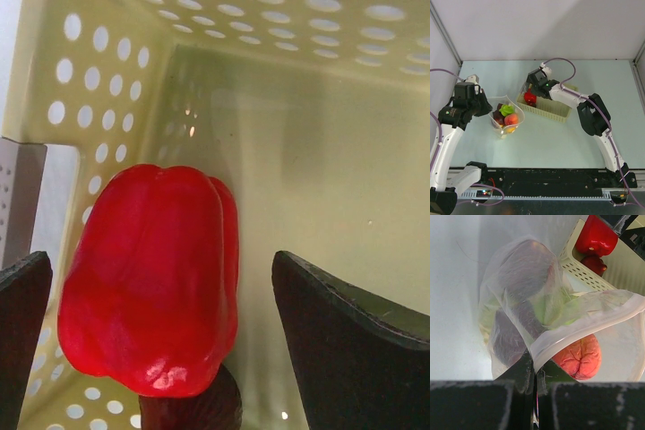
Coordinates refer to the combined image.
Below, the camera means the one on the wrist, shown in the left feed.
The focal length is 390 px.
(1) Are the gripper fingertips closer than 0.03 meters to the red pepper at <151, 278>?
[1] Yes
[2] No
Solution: 1
